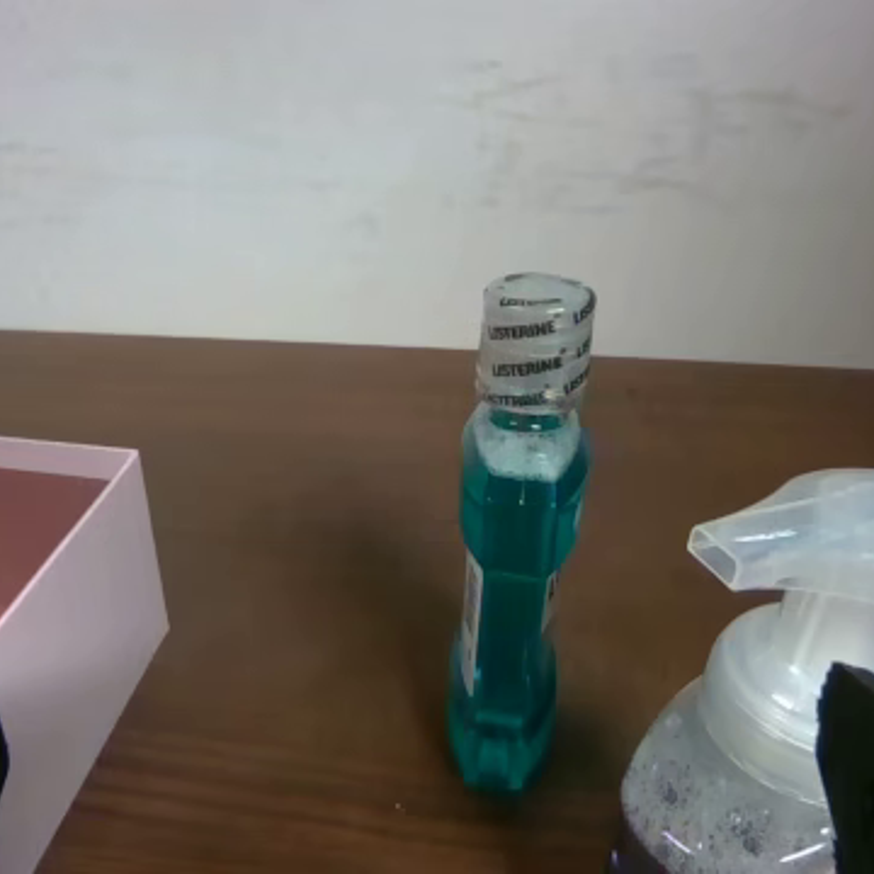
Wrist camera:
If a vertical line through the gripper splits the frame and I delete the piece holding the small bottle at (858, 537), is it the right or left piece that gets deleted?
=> Right
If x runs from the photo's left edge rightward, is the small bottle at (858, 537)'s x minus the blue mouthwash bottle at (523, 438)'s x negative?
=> No
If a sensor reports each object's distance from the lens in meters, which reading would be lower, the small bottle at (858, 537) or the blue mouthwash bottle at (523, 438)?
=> The small bottle
